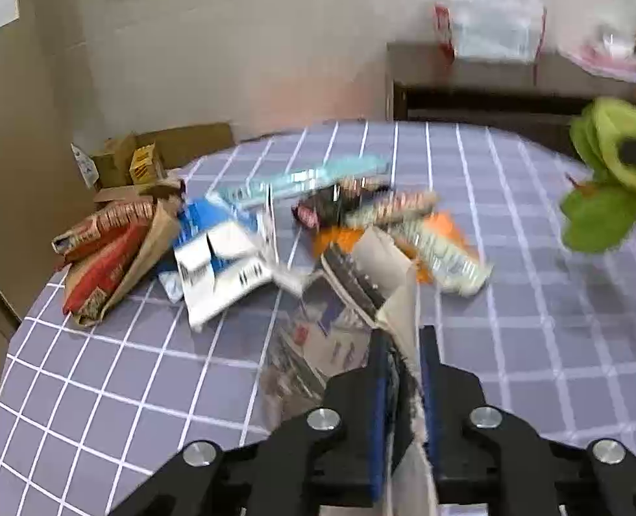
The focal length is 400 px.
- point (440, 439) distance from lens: 72 mm.
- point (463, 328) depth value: 224 mm.
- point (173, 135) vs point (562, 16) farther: Point (173, 135).
